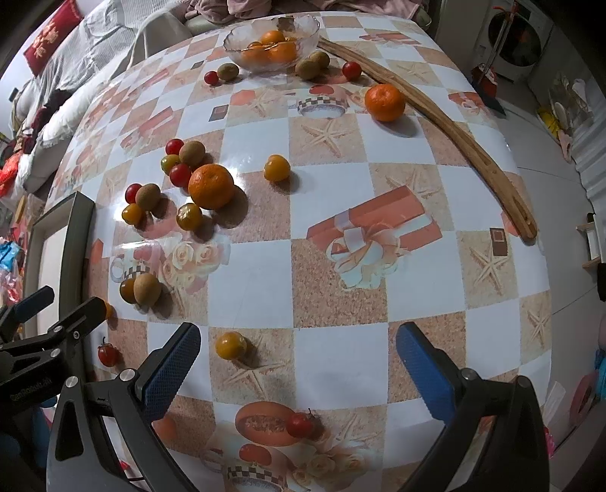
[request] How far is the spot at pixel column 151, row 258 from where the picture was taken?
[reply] 18 cm.
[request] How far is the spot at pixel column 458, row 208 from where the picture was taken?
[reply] 16 cm.
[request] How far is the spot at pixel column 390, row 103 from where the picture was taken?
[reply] 16 cm.
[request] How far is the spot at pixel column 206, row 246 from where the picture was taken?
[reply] 18 cm.
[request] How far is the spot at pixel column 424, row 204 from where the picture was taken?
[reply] 16 cm.
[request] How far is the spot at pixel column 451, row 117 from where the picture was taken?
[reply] 18 cm.
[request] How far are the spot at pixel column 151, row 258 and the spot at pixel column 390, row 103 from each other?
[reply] 26 cm.
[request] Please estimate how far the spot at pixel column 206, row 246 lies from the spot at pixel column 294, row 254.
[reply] 7 cm.
